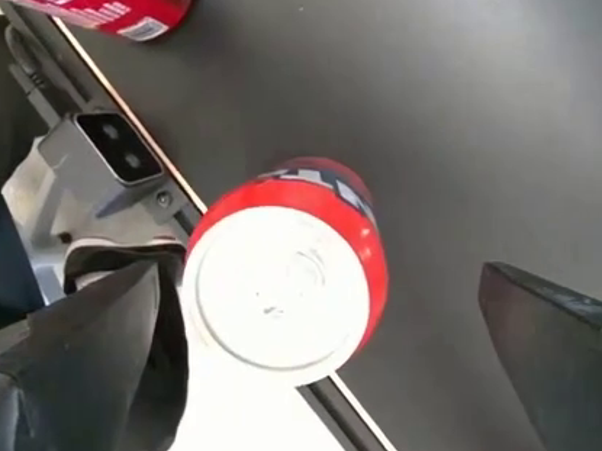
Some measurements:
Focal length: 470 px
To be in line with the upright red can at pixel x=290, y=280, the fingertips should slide 0.7 cm left.
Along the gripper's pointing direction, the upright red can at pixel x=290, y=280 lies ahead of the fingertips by 1.5 cm.
